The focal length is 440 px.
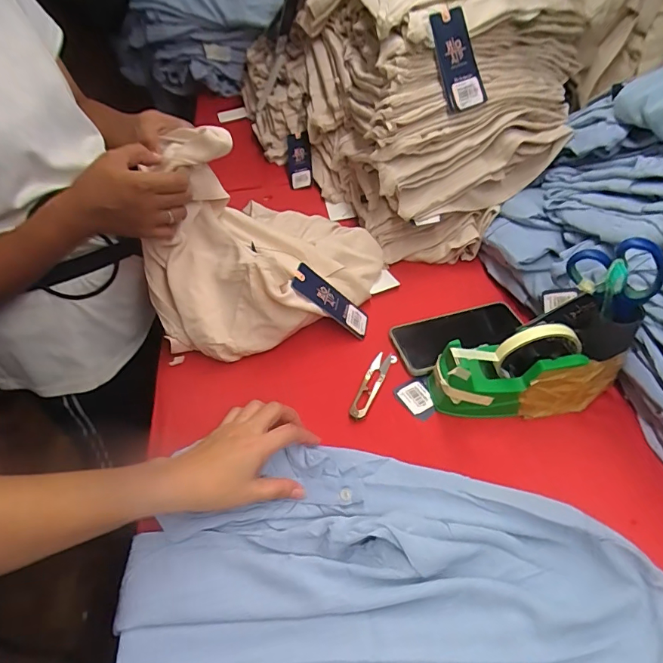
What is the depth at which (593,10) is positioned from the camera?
62.6 centimetres

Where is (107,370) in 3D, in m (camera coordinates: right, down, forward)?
(-0.311, 0.054, 0.595)

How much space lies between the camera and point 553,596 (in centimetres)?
35.9

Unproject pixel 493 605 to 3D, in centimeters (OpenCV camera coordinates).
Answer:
(12.8, 21.7, 35.4)

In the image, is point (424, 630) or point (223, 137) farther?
point (223, 137)

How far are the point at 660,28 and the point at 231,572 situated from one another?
852 millimetres

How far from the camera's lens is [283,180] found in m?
0.81

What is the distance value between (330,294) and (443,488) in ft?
0.85

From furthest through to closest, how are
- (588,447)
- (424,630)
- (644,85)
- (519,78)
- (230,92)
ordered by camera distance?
(230,92), (519,78), (644,85), (588,447), (424,630)

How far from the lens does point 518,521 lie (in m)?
0.39

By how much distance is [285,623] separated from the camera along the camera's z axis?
35.3cm

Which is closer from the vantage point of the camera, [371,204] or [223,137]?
[223,137]

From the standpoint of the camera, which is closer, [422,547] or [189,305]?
[422,547]

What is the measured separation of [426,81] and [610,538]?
0.55 metres

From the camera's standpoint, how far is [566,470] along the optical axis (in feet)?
1.48

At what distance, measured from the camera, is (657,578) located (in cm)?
35.7

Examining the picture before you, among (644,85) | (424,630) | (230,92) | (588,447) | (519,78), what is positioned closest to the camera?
(424,630)

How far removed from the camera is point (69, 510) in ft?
1.08

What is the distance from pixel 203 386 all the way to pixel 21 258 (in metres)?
0.24

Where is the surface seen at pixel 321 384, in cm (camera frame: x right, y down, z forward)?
(-1.4, 6.5, 54.0)

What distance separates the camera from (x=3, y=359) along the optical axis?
552 millimetres

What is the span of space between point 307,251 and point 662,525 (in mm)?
470

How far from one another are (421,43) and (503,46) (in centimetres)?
12.9
